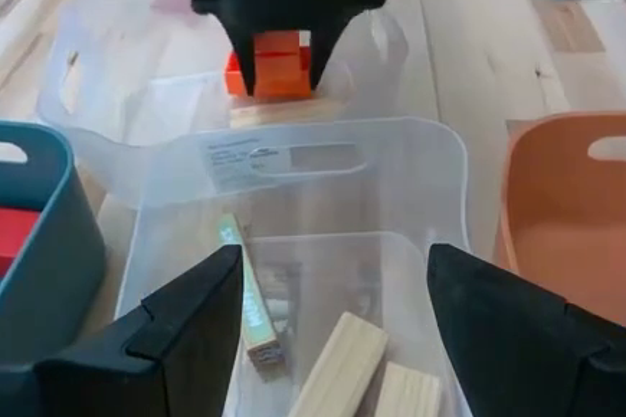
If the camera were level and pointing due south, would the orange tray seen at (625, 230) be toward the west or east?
west
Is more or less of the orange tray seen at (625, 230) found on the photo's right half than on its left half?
more
